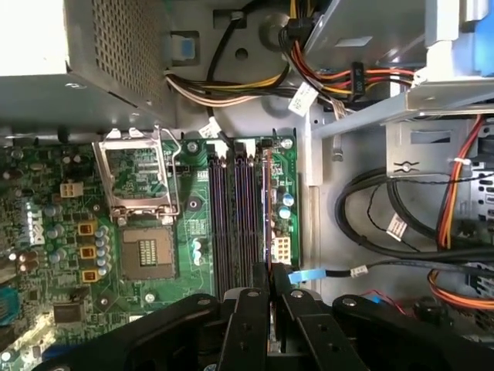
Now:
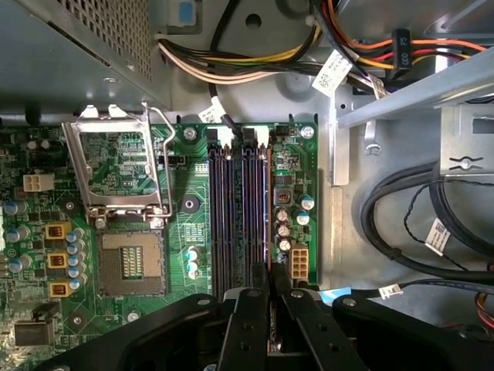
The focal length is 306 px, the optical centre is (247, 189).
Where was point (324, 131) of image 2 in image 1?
[301, 142]
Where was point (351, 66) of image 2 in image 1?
[317, 93]
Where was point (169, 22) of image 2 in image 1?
[173, 56]
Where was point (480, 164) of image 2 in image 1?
[417, 167]
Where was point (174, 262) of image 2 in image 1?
[181, 251]
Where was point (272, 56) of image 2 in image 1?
[258, 82]
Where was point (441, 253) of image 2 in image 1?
[400, 239]
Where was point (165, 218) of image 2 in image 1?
[174, 216]
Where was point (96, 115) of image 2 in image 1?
[118, 136]
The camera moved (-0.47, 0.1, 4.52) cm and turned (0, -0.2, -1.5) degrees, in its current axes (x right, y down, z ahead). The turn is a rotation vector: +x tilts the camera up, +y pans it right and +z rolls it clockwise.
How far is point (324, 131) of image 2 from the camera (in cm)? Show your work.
In image 1: (301, 142)
Lens distortion: small
Without the rotation = (301, 142) rotated by (0, 0.2, 1.5) degrees = (303, 143)
Shift in x = 303 - 324 = -21 px
Pixels from centre = 303 - 247 = 56 px
Depth = (focal length · move right - pixels from centre · move ahead) / shift = (306 · (-0.47) - 56 · 4.52) / (-21) = (-143.82 - 253.12) / (-21) = -396.94 / (-21) = 18.9 cm
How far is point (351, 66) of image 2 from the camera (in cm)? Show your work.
In image 1: (317, 93)
Lens distortion: small
Without the rotation = (317, 93) rotated by (0, 0.2, 1.5) degrees = (321, 95)
Shift in x = 321 - 351 = -30 px
Pixels from centre = 321 - 247 = 74 px
Depth = (focal length · move right - pixels from centre · move ahead) / shift = (306 · (-0.47) - 74 · 4.52) / (-30) = (-143.82 - 334.48) / (-30) = -478.3 / (-30) = 15.9 cm
